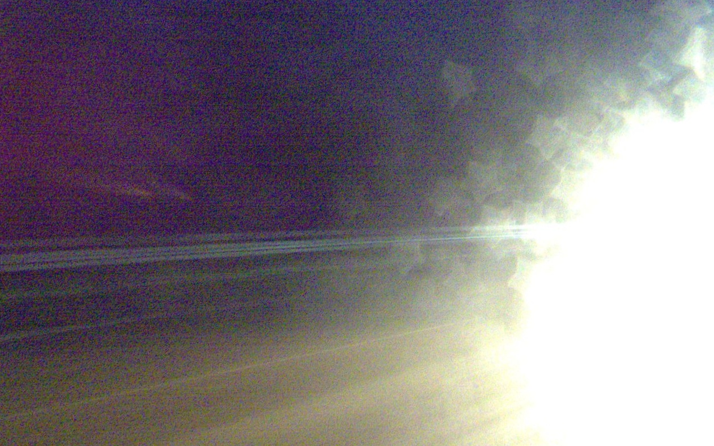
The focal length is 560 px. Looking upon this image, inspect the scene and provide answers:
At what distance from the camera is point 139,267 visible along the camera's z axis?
1256cm

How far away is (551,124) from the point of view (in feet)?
107

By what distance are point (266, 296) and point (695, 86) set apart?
40868 mm

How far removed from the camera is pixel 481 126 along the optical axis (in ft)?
107

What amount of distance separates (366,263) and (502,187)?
72.7 feet

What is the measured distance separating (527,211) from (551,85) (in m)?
7.30

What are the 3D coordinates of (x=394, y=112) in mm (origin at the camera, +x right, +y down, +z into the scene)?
(2053, -5871, 30960)

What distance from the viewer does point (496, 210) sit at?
31.1 metres

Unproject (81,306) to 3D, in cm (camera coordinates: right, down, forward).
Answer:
(-418, 122, 846)

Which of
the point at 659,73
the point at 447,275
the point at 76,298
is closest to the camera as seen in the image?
the point at 76,298

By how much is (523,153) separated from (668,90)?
14.3 meters

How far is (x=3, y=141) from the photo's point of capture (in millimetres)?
14550

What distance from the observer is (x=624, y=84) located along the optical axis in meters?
29.4

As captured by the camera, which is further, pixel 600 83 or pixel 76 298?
pixel 600 83

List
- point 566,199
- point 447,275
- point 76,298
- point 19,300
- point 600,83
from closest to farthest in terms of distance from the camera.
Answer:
point 19,300 < point 76,298 < point 447,275 < point 600,83 < point 566,199

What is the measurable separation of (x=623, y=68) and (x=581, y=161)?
5290 millimetres

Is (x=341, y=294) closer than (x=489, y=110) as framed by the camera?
Yes

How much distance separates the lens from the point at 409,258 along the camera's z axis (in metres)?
16.0

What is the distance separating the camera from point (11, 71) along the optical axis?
46.1 ft

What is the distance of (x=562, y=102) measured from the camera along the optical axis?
32261 mm

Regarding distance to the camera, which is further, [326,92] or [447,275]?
[326,92]

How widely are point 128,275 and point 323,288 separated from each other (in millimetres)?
3945

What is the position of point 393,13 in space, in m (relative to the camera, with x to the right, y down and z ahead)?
(0.07, -0.39, 1.09)
